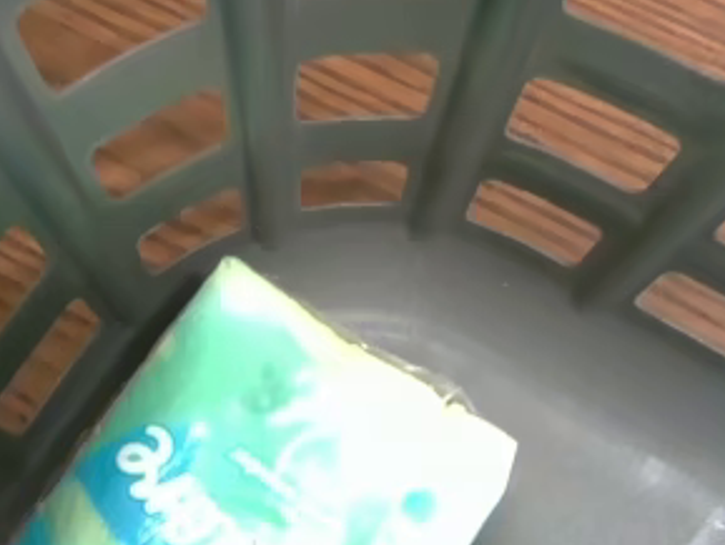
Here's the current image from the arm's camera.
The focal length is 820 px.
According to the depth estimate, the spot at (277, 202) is 4.9 inches from the camera.
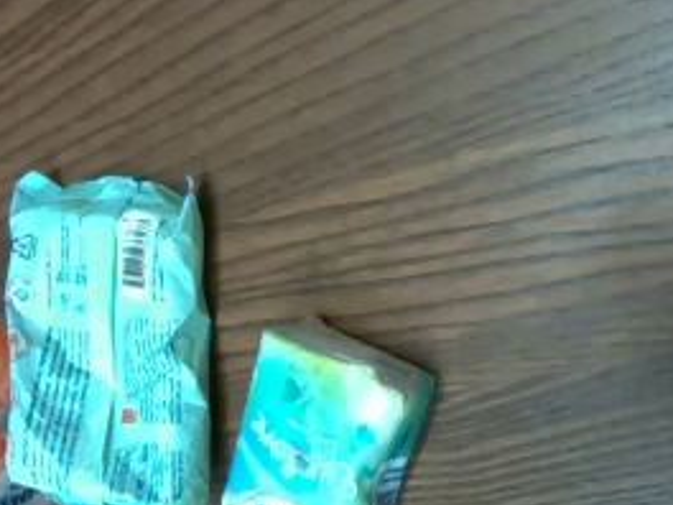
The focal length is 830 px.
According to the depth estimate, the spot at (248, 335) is 11.8 inches from the camera.
